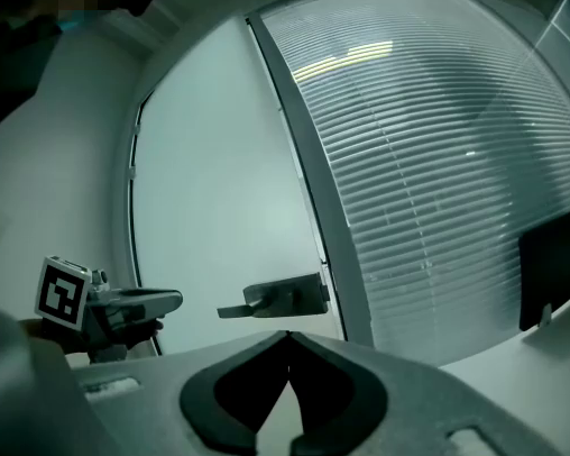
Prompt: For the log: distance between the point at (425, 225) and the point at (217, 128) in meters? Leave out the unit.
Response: 0.662

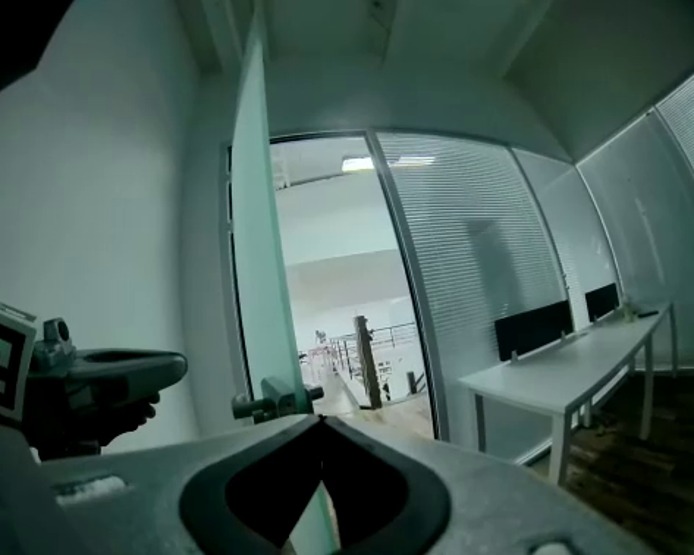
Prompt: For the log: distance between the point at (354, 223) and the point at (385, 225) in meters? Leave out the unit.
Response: 0.446

